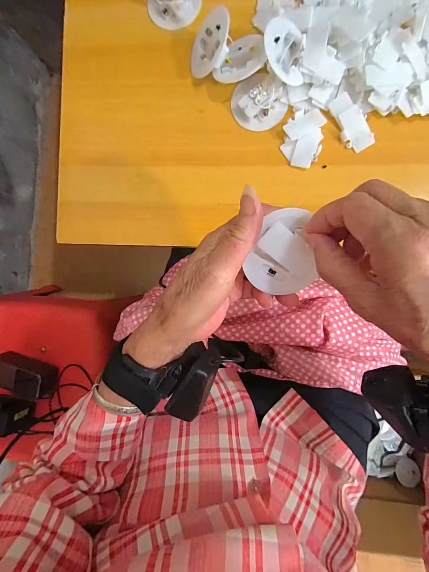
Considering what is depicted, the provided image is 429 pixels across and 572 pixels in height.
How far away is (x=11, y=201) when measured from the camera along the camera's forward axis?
2.656 ft

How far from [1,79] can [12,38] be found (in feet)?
0.38

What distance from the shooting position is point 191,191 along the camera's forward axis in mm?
346

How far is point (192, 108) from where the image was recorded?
343mm

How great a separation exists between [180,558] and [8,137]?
1.02 metres

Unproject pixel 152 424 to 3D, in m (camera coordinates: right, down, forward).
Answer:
(-0.071, 0.159, 0.315)

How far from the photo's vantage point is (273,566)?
162 millimetres

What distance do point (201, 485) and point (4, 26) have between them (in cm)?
111.0

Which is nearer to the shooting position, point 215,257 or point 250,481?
point 215,257

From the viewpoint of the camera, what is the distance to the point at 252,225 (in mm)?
183

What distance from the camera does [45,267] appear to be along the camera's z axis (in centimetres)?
90.7

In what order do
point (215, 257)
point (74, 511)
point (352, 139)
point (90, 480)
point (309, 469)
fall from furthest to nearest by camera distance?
point (352, 139) → point (309, 469) → point (90, 480) → point (74, 511) → point (215, 257)

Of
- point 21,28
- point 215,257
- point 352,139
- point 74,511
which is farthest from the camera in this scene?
point 21,28

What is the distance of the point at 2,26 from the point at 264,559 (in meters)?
1.15

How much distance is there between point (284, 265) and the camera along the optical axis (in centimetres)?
21.1

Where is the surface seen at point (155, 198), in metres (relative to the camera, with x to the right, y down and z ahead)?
(-0.075, -0.111, 0.346)

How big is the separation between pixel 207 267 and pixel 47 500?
20.8 centimetres

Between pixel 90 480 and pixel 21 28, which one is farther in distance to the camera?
pixel 21 28

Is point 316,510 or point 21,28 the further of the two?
point 21,28

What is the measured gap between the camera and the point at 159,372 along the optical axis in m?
0.22

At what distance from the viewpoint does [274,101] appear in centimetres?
32.7

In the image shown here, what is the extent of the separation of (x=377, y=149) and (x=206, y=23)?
0.25m

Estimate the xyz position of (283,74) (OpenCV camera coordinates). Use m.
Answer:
(0.076, -0.234, 0.304)
